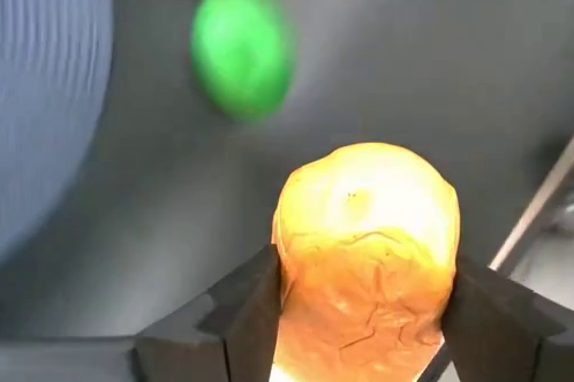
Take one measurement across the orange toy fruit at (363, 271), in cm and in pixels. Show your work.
True size ≈ 4.2 cm
Edges: (281, 271), (455, 271)
Apparent size = 455 - 281 = 174 px
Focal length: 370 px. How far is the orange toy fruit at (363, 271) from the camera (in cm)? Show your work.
Distance = focal length * true size / apparent size = 370 * 4.2 / 174 = 8.9 cm
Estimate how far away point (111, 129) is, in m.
0.23
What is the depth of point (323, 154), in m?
0.28
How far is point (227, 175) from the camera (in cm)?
26.0
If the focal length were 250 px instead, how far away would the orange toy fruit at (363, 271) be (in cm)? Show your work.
Distance = focal length * true size / apparent size = 250 * 4.2 / 174 = 6.0 cm
